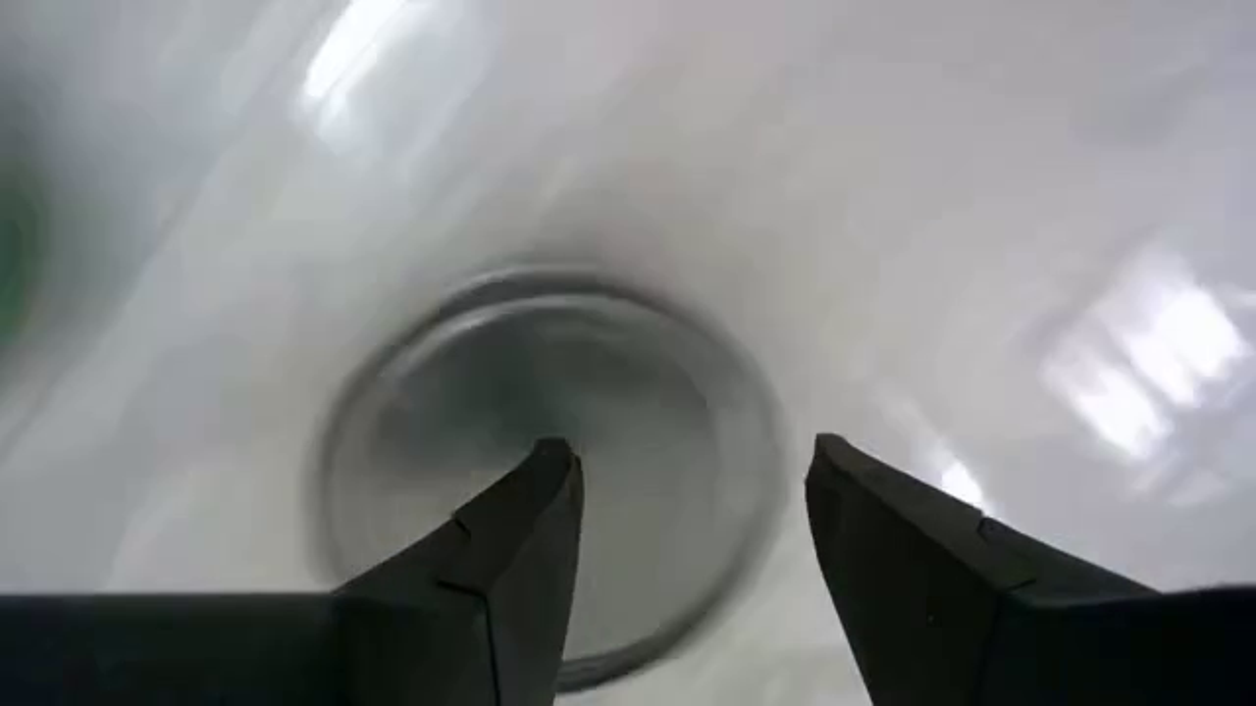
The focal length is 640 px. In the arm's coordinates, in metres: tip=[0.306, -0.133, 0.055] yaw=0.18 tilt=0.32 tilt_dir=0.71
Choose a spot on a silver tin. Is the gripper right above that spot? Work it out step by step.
Silver tin: pixel (638, 455)
Going straight down, the gripper lands at: (639, 419)
Offset right in the picture ≈ -0.001 m
Offset up in the picture ≈ -0.009 m
Picture right, in the arm's axes = (cos(yaw), sin(yaw)) = (cos(0.18), sin(0.18)) = (0.984, 0.179)
Picture up, in the arm's axes = (-sin(yaw), cos(yaw)) = (-0.179, 0.984)
Move = offset right × picture right + offset up × picture up = -0.001 × (0.984, 0.179) + (-0.009) × (-0.179, 0.984) = (0.001, -0.009) m
Goal = tip + move = (0.306, -0.133) + (0.001, -0.009) = (0.307, -0.142) m
Length of the move = √(0.001² + (-0.009)²) = 0.009 m
Lined up (within 0.02 m)? 0.009 < 0.02, so yes
